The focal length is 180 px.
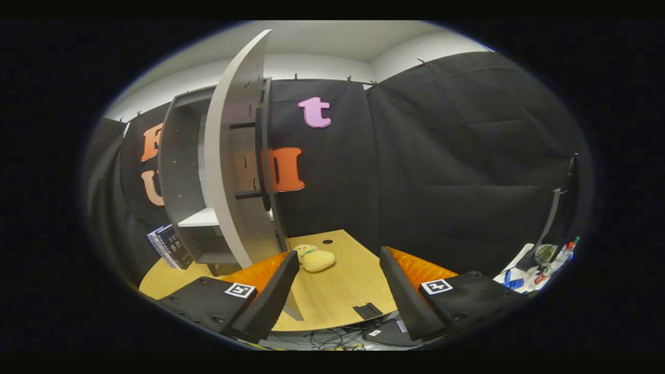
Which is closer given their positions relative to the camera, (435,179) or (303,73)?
(435,179)

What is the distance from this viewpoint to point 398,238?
1153mm

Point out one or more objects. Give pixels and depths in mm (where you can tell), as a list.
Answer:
- grey cabinet [183, 169]
- soft yellow plush toy [314, 258]: 677 mm
- dark bar handle [250, 195]
- pale shelf [200, 218]: 544 mm
- wood-grain table [345, 293]: 498 mm

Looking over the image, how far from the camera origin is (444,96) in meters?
0.73

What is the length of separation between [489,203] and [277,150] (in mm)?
1237

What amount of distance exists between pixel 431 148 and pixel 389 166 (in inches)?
14.14

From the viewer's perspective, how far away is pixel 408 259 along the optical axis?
0.397 feet

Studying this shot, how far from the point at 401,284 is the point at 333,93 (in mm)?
1430

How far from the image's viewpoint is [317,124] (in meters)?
1.16

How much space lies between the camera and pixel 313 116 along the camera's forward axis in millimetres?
1149

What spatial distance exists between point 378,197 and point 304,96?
1.02m

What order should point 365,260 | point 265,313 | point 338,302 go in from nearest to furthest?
point 265,313 → point 338,302 → point 365,260

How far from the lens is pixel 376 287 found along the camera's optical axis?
1.692ft

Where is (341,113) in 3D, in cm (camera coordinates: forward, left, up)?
(120.2, -6.6, 62.8)

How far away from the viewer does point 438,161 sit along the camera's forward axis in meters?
0.86

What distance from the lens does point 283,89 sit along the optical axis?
1.10 m

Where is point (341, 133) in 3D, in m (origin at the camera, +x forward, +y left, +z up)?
(1.203, -0.061, 0.440)

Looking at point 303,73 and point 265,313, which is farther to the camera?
point 303,73
